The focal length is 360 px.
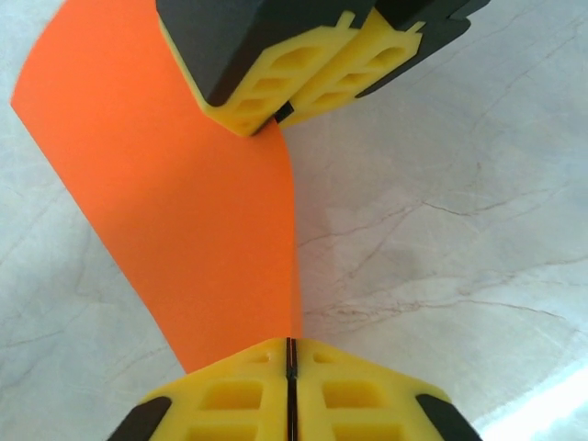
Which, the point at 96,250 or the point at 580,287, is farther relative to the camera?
the point at 96,250

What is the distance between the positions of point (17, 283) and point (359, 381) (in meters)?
0.17

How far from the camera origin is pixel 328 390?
68 mm

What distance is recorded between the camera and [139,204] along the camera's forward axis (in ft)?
0.51

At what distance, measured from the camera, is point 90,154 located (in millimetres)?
166

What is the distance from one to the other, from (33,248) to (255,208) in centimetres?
11.5

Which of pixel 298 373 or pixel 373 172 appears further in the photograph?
pixel 373 172

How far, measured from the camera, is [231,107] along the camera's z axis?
0.09 meters

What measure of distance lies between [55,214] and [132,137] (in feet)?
0.18

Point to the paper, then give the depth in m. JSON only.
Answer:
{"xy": [202, 230], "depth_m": 0.145}

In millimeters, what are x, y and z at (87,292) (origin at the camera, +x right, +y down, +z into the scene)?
(-90, 32, 160)

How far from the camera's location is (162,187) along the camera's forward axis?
0.15 m

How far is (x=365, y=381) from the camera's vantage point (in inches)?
2.69

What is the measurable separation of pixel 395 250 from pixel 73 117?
0.521 ft

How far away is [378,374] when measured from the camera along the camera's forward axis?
0.07 metres

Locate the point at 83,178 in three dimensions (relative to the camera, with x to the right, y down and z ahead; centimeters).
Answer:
(-9.6, -2.0, 16.6)

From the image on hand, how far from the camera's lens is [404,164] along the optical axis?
0.14 m

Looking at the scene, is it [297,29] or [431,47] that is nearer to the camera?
[297,29]
